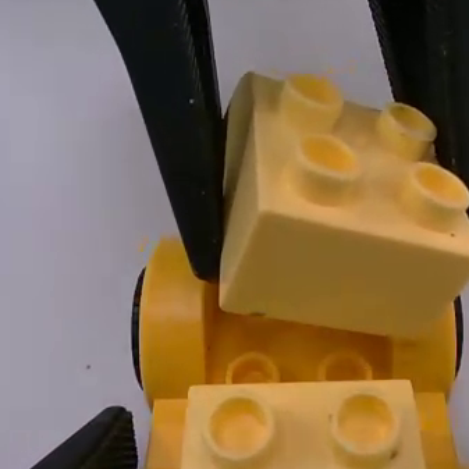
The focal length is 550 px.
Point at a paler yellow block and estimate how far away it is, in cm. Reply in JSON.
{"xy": [350, 235], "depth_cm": 7.0}
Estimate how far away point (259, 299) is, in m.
0.08
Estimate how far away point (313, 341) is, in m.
0.10
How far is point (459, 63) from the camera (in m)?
0.08
